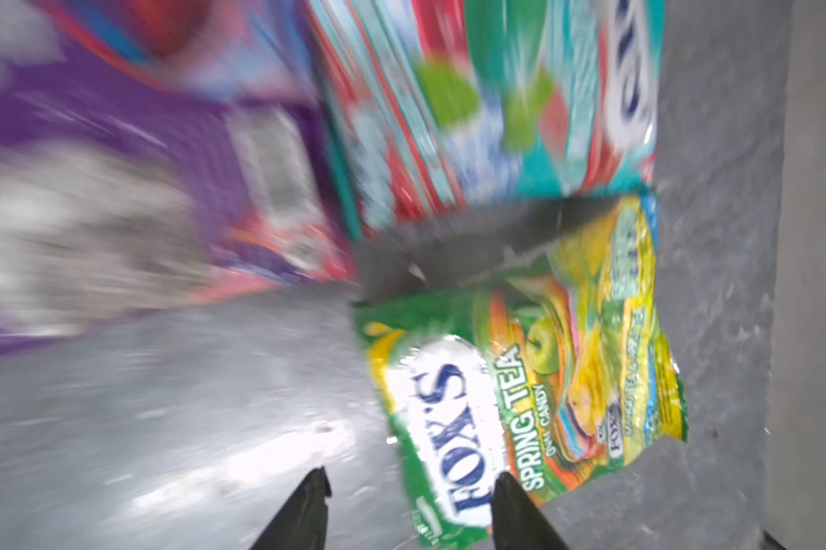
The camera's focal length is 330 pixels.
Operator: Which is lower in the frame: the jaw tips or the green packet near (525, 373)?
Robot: the jaw tips
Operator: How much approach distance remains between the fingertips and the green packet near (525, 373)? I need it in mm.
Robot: 48mm
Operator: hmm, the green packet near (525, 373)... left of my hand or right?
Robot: right
